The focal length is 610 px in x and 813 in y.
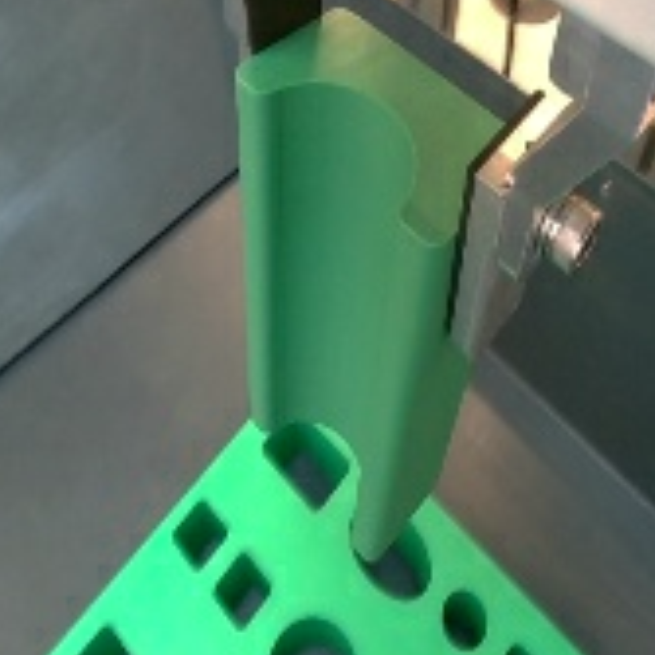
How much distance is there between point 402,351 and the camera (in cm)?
13.4

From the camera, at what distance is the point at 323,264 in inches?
6.53

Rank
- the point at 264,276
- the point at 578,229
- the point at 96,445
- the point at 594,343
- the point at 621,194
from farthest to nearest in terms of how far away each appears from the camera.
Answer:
the point at 96,445, the point at 594,343, the point at 621,194, the point at 264,276, the point at 578,229

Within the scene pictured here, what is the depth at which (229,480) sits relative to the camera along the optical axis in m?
0.398

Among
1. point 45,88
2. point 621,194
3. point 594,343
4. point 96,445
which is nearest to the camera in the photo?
point 621,194

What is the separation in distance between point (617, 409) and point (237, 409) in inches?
11.01

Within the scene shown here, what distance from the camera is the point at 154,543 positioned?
382mm

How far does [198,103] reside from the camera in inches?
22.73

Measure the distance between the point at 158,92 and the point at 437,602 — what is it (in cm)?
40.8

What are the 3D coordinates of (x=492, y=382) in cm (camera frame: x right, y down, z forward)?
(13.1, 3.3, 48.3)

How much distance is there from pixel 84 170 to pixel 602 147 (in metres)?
0.504

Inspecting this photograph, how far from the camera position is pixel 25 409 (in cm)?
48.6

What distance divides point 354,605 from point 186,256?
0.294 m

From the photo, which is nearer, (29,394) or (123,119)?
(29,394)

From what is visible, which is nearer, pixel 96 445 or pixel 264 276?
pixel 264 276

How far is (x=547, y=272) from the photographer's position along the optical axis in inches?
16.48

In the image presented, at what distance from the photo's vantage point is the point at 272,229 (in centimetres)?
16.0

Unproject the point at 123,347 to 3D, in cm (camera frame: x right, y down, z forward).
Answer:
(-16.9, 1.2, 51.0)

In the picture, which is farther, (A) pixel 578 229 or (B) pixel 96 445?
(B) pixel 96 445

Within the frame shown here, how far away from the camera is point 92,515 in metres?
0.444

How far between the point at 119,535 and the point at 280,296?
1.047 feet

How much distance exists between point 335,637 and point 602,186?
0.260m

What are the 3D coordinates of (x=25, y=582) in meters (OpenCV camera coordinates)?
(-0.210, 0.133, 0.423)
